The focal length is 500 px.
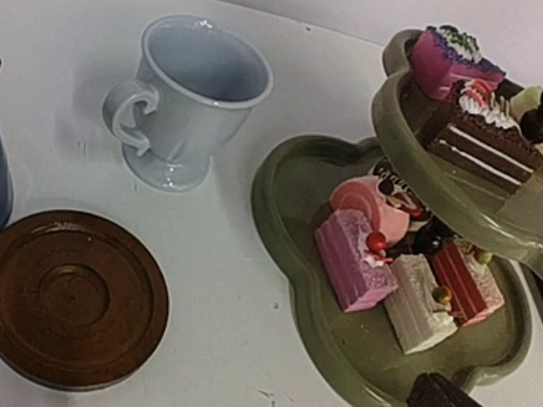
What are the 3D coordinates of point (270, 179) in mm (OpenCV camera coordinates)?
(-1, -18, 381)

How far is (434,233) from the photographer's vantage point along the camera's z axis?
388 millimetres

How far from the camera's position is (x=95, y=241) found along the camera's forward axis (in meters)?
0.29

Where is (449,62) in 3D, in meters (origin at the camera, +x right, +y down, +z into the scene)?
(0.119, -0.089, 0.307)

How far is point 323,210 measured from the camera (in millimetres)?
403

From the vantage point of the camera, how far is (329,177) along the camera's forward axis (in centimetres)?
43.3

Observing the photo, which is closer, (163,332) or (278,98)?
(163,332)

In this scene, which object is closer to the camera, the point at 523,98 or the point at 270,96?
the point at 523,98

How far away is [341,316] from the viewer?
34.4cm

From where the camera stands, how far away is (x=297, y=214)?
0.39 m

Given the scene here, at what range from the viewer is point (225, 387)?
0.28 m

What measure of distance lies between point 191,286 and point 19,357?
0.12m

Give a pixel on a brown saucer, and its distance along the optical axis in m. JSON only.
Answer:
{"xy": [71, 297], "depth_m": 0.261}

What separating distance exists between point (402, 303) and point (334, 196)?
99 millimetres

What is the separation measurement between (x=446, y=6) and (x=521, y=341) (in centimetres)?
45.9

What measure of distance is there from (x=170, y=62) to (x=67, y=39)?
142 mm

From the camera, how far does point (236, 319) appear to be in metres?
0.31

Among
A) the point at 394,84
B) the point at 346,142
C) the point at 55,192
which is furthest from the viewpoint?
the point at 346,142
